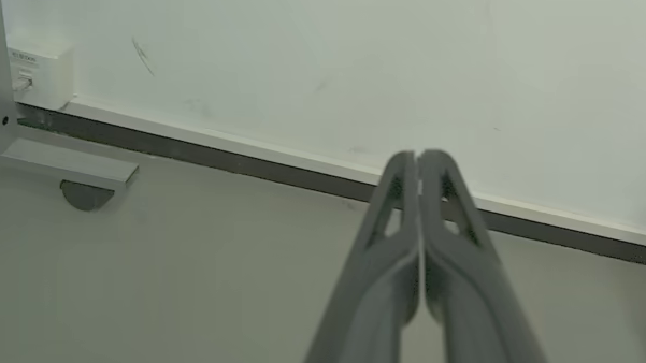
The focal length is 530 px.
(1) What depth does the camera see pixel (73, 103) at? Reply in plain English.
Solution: Somewhere near 86.1cm.
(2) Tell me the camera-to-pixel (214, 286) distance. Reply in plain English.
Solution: 72.7cm or so.
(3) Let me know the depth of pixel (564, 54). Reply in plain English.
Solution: It's 68.2cm away.
